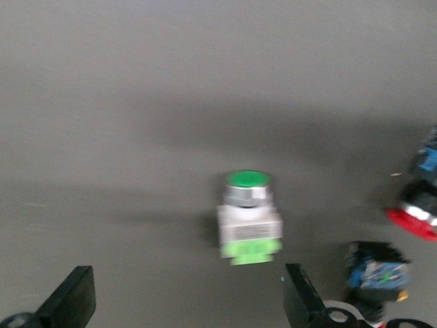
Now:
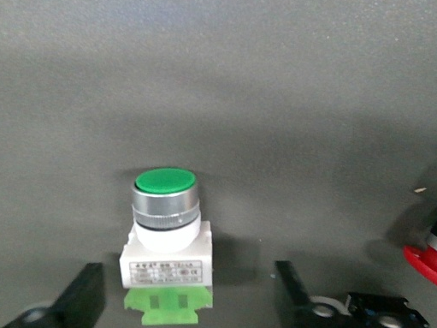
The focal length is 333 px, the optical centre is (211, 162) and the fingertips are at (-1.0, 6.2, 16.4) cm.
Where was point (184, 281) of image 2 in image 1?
[261, 237]
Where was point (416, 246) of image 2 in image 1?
[393, 208]
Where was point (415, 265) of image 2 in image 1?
[392, 219]
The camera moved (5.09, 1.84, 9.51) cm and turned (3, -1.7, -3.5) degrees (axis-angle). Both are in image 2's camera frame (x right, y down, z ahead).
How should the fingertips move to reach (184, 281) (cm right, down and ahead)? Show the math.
Match in image 1: (261, 237)
Lens distortion: small
With the camera's turn undone = (261, 237) rotated by (-3, 1.7, 3.5) degrees = (267, 259)
Shift in x = 267 - 184 = 83 px
Pixels from centre = 267 - 211 = 56 px
Depth = (focal length · move right - pixels from centre · move ahead) / shift = (333 · 5.09 - 56 · 9.51) / 83 = (1694.97 - 532.56) / 83 = 1162.41 / 83 = 14.0 cm
Right of the camera = (x - centre x) · depth / focal length = (184 - 211) · 14.0 / 333 = -1.1 cm
Down from the camera = (y - centre y) · depth / focal length = (281 - 162) · 14.0 / 333 = 5.0 cm
From the fingertips = (right, down, depth) - fingertips = (-1.1, 5.0, 14.0) - (-1.0, 6.2, 16.4) = (-0.1, -1.2, -2.4) cm
Between the fingers? maybe
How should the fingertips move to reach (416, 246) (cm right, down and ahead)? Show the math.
Match in image 1: (393, 208)
Lens distortion: small, but the parallax is too slight for a reliable depth
Depth ≈ 16.3 cm
Right of the camera ≈ 10.2 cm
Down from the camera ≈ 4.2 cm
From the fingertips = (right, down, depth) - fingertips = (10.2, 4.2, 16.3) - (-1.0, 6.2, 16.4) = (11.2, -2.0, -0.1) cm
Between the fingers? no
